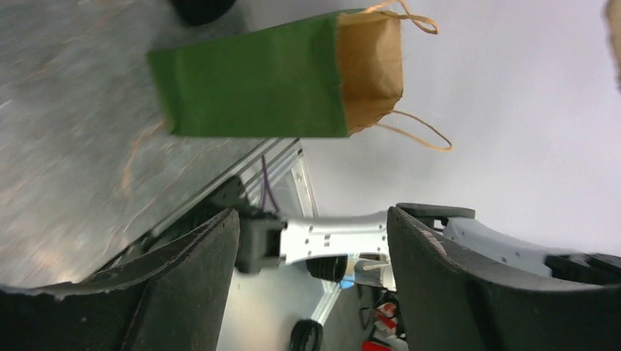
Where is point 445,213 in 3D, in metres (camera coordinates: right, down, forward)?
(0.200, 0.056, 0.488)

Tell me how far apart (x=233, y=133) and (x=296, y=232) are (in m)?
0.151

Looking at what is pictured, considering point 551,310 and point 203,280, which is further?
point 203,280

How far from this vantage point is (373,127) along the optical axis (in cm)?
62.8

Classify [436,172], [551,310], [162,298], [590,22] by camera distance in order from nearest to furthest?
[551,310], [162,298], [590,22], [436,172]

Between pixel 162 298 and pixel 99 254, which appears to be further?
pixel 99 254

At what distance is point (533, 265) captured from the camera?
1.118 feet

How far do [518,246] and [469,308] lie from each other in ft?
1.227

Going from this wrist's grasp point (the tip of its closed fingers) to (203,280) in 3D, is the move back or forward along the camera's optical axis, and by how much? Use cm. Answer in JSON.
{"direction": "back", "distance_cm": 5.1}

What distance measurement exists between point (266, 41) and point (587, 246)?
0.645 m

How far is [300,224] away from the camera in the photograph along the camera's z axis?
16.79 inches

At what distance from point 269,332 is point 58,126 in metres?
0.557

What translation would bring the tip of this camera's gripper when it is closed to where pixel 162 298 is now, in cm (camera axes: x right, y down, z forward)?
(-3.4, 1.0, -7.6)

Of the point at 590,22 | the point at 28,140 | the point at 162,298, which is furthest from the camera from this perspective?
the point at 590,22

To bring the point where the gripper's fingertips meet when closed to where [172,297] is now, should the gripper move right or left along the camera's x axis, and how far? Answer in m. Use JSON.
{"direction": "left", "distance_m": 0.034}

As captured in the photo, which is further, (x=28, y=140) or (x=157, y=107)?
(x=157, y=107)

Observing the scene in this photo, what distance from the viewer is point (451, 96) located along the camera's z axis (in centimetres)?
53.1

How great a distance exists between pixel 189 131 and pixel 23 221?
0.628 feet

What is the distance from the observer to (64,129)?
326 mm

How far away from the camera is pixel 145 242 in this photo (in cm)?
41.6

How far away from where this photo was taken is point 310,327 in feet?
2.596

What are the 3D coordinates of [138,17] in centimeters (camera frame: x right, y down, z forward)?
(-21.6, -19.4, 38.1)

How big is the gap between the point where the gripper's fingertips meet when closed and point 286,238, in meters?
0.277

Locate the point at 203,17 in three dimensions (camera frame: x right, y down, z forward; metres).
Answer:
(-0.159, -0.226, 0.444)

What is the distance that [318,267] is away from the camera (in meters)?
0.786

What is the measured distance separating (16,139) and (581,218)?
2.599ft

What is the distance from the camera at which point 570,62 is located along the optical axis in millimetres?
441
